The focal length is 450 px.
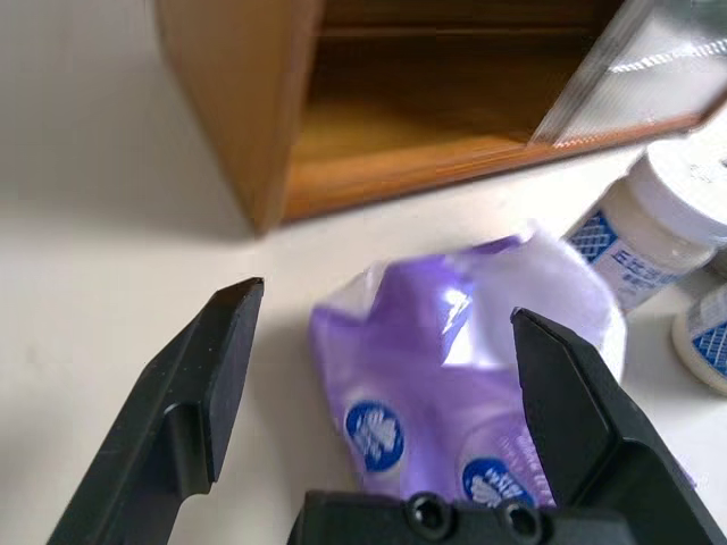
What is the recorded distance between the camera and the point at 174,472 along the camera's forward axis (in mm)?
71

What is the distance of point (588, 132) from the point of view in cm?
31.3

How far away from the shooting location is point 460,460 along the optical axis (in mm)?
137

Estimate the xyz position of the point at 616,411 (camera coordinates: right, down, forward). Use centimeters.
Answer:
(4.2, 2.3, 7.4)

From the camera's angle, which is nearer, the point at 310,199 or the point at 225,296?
the point at 225,296

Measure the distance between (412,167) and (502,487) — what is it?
0.175 m

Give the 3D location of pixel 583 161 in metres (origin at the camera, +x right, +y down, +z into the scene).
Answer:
(0.165, -0.084, 0.334)

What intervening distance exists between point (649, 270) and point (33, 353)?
24.5cm

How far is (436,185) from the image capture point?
271 mm

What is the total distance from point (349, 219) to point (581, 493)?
7.04 inches

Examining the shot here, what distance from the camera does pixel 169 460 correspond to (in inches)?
2.70

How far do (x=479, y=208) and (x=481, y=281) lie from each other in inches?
4.57

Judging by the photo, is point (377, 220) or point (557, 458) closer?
point (557, 458)

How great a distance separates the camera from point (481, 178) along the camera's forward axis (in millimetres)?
292

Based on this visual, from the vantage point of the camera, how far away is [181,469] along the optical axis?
0.073m

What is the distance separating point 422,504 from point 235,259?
16.0cm

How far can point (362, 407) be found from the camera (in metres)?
0.148

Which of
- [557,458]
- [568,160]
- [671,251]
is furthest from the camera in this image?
[568,160]

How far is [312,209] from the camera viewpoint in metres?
0.229

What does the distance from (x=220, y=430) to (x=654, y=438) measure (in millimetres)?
71

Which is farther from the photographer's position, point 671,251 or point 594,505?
point 671,251

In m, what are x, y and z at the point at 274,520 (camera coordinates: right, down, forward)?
(-0.028, 0.078, 0.140)

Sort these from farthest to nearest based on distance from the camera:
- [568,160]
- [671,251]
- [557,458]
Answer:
[568,160] → [671,251] → [557,458]
